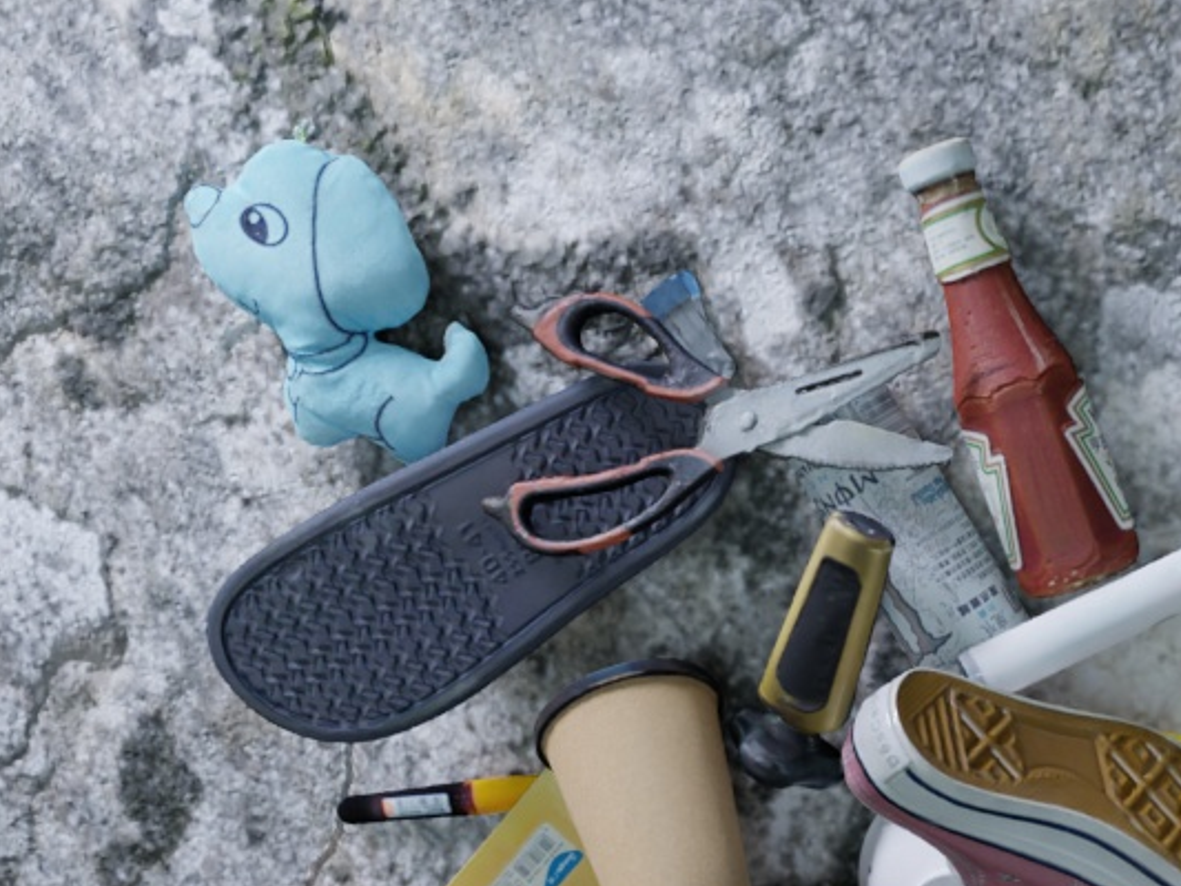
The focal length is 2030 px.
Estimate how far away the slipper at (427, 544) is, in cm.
98.3
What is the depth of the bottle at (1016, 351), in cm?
91.2
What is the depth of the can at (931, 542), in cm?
93.7
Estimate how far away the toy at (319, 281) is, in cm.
98.3
